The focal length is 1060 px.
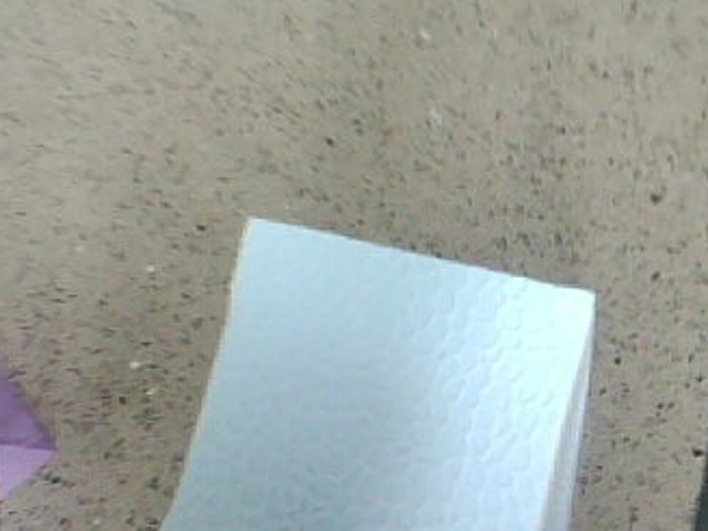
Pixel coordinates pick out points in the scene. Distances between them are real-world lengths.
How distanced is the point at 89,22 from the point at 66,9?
0.41 inches

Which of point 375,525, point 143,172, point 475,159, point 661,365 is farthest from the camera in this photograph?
point 143,172

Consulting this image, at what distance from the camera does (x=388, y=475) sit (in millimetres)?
165

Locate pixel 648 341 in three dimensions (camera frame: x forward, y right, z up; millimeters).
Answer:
(279, 77, -20)

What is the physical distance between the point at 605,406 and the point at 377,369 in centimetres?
12.7

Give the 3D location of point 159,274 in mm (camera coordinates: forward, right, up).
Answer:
(314, -58, -3)

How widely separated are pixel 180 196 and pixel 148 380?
0.183ft

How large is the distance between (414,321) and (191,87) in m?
0.18

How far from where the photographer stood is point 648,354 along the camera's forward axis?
0.28m

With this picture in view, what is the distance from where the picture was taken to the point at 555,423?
0.16m

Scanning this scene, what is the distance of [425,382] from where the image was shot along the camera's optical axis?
167 mm

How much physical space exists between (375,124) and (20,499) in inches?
5.86

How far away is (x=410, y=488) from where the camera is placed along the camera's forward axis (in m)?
0.16

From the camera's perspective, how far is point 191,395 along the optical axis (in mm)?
303

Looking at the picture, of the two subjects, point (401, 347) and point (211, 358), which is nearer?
point (401, 347)

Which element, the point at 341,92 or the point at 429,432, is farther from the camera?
the point at 341,92

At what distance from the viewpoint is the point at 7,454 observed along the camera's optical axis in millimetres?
285

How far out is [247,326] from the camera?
175 millimetres

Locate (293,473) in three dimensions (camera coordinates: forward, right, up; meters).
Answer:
(0.168, -0.010, -0.033)

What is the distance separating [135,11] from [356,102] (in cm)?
8.1

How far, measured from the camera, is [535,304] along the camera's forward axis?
16.7 cm

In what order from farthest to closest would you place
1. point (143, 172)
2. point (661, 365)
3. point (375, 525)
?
1. point (143, 172)
2. point (661, 365)
3. point (375, 525)
